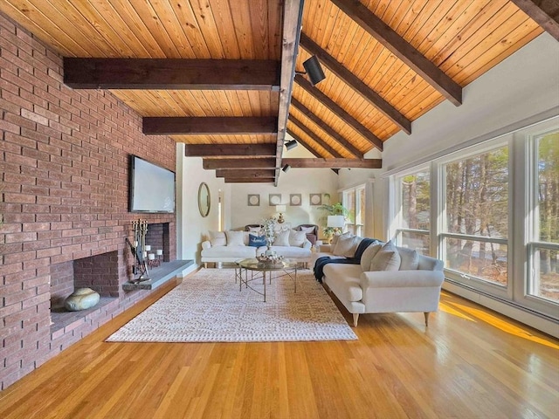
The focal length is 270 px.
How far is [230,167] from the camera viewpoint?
20.1 ft

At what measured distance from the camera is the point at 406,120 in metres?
4.60

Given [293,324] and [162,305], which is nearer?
[293,324]

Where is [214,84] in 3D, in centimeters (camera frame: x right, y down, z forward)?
(-58, -111, 235)

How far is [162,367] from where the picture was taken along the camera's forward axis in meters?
2.04

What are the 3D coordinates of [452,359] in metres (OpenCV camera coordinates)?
(1.38, 1.20, 2.13)

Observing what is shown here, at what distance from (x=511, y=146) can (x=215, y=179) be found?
648 centimetres

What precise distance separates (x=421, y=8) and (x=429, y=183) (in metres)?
2.66

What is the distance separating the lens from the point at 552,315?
2.49 metres

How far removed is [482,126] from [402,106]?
4.96 feet

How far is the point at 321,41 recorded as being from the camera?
3.81 metres

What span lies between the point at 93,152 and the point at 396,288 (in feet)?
11.1

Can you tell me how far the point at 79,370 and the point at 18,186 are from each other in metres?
1.43

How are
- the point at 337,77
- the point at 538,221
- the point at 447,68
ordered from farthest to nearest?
the point at 337,77, the point at 447,68, the point at 538,221

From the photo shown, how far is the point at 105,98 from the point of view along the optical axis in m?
2.89

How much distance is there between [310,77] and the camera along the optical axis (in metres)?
2.84

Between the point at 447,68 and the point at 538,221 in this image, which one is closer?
the point at 538,221

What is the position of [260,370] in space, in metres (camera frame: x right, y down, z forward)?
(-0.14, 1.20, 1.99)

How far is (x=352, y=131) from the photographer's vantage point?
6145mm

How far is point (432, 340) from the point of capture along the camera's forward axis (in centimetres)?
245

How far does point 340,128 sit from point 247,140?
253 cm

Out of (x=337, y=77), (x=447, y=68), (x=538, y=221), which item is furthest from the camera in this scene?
(x=337, y=77)

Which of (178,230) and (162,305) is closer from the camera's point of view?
(162,305)
